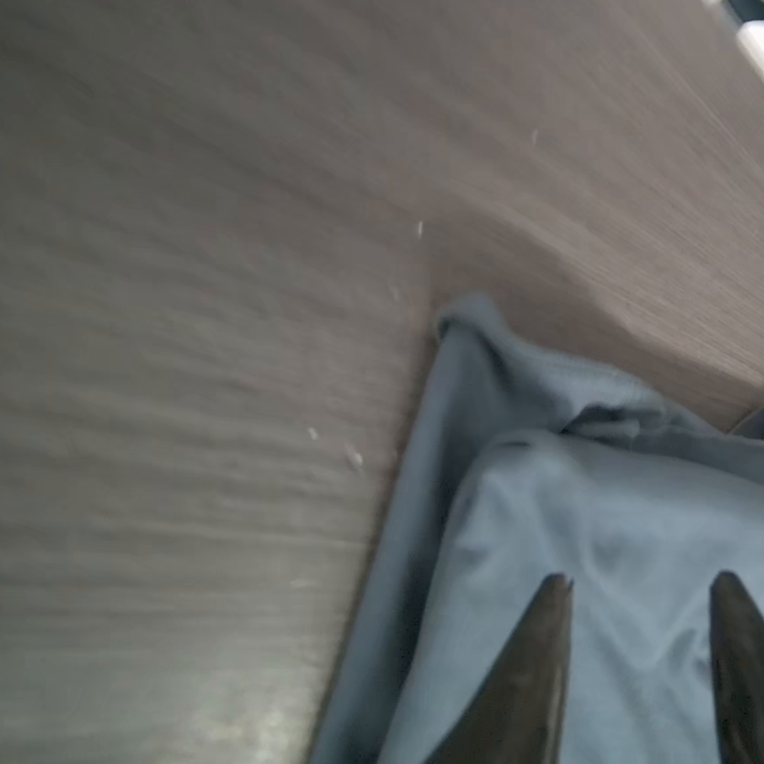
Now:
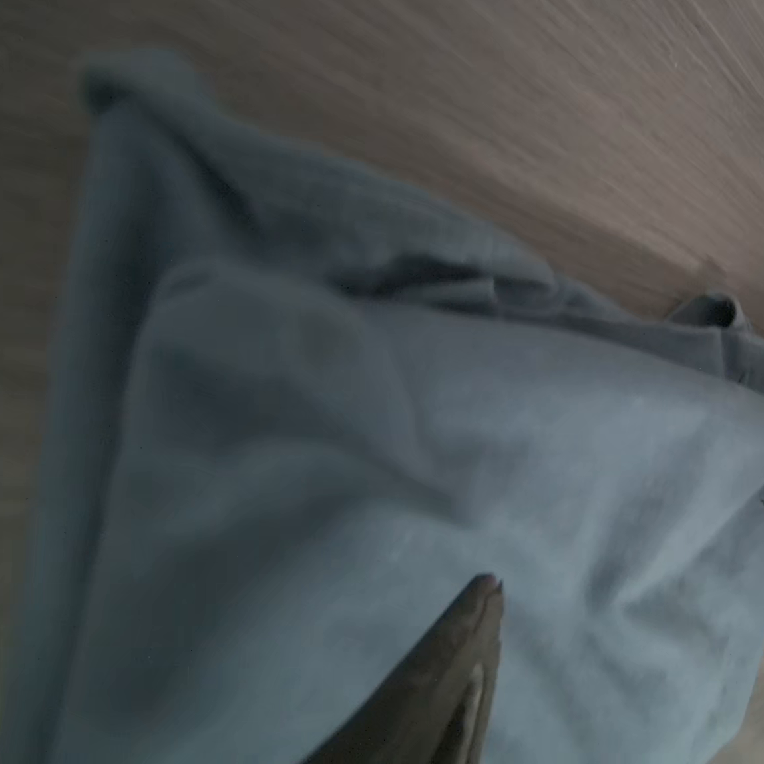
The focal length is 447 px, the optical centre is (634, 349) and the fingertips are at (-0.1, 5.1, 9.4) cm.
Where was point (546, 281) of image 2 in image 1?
[660, 410]
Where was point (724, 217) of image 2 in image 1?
out of view
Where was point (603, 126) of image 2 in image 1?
[701, 284]
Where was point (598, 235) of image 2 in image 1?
[691, 363]
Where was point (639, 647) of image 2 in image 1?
[701, 701]
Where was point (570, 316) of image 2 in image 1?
[673, 433]
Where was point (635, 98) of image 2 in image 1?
[724, 261]
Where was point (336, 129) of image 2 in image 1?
[541, 309]
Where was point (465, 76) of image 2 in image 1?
[615, 265]
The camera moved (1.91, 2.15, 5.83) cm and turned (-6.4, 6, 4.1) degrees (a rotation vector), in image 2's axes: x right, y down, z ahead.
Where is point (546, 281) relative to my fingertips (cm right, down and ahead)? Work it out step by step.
Match in image 1: (660, 410)
Lens distortion: small, but non-square pixels can throw off triangulation
Depth ≈ 15.2 cm
Right of the camera ≈ -3.0 cm
Down from the camera ≈ -2.1 cm
Offset = (right, down, depth) - fingertips = (-3.0, -2.1, 15.2) - (-0.1, 5.1, 9.4) = (-2.9, -7.2, 5.8) cm
Between the fingers? no
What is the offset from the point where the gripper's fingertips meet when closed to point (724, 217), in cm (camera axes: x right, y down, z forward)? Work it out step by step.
Match in image 1: out of view, so can't triangulate
Depth ≈ 23.7 cm
Right of the camera ≈ 4.7 cm
Down from the camera ≈ -6.5 cm
Offset = (right, down, depth) - fingertips = (4.7, -6.5, 23.7) - (-0.1, 5.1, 9.4) = (4.8, -11.6, 14.3) cm
Between the fingers? no
